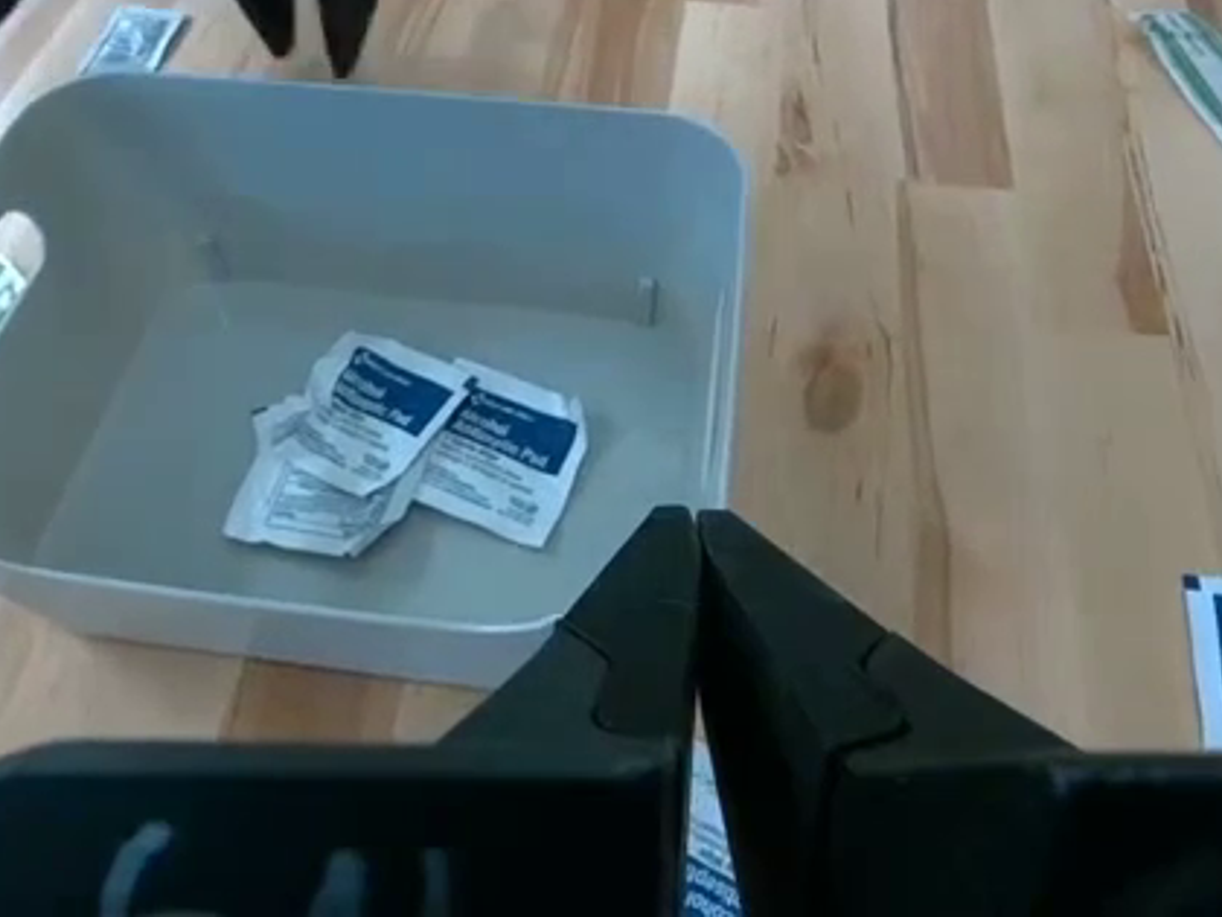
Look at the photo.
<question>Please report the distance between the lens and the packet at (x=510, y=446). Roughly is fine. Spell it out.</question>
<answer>two hundred seventy-eight millimetres</answer>
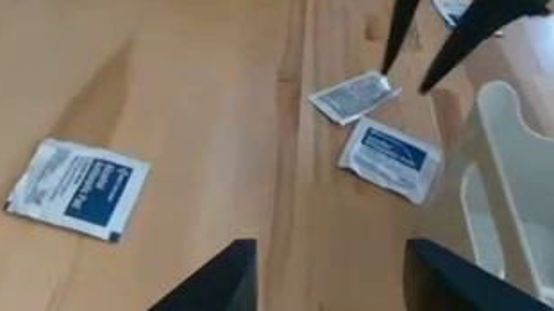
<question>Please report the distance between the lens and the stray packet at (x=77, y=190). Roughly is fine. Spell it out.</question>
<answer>two hundred sixty-one millimetres</answer>
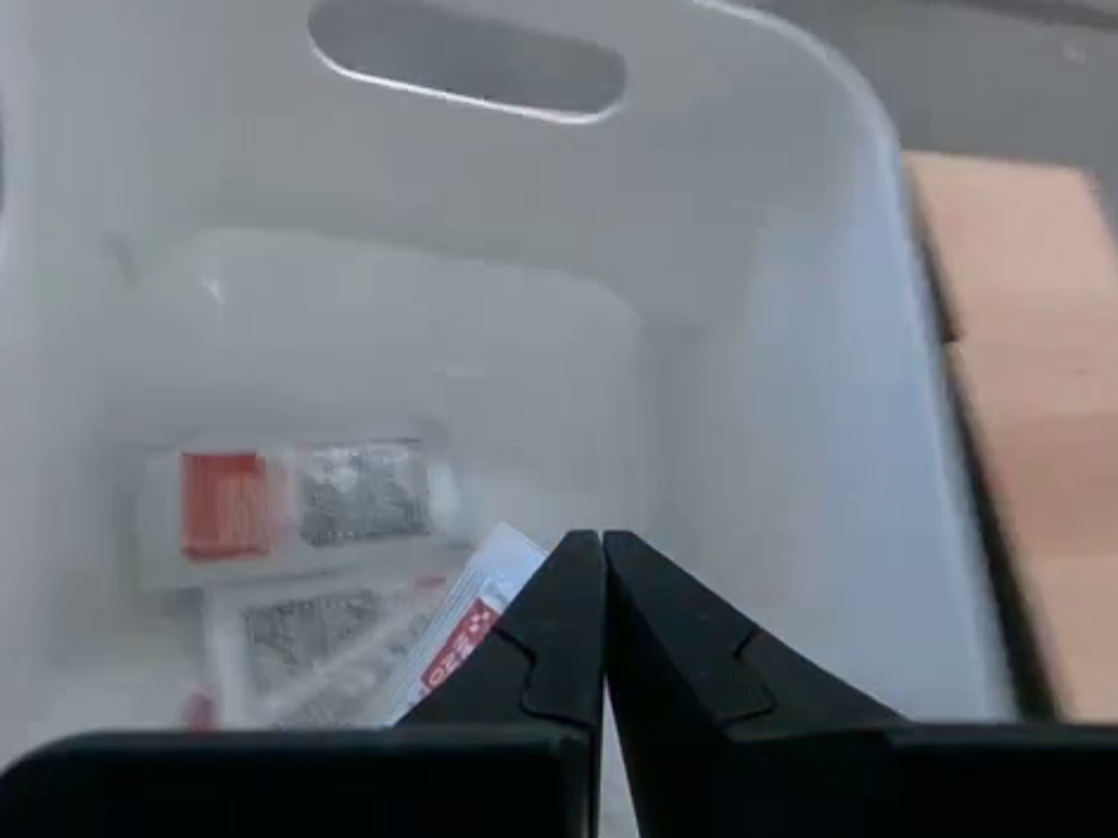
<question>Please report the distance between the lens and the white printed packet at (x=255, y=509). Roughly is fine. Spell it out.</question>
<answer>one hundred fifty-six millimetres</answer>
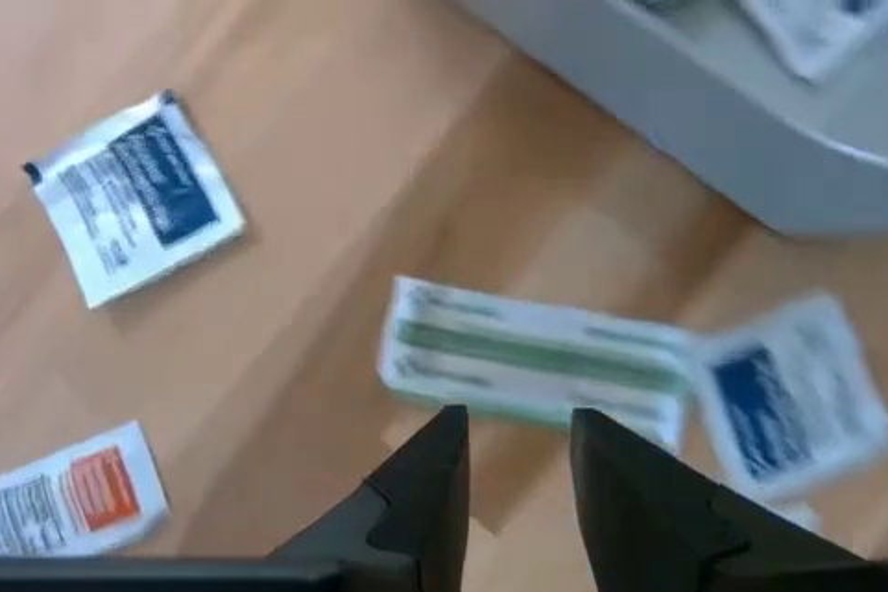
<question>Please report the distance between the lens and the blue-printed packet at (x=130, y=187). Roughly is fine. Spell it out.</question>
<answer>one hundred seventy-six millimetres</answer>
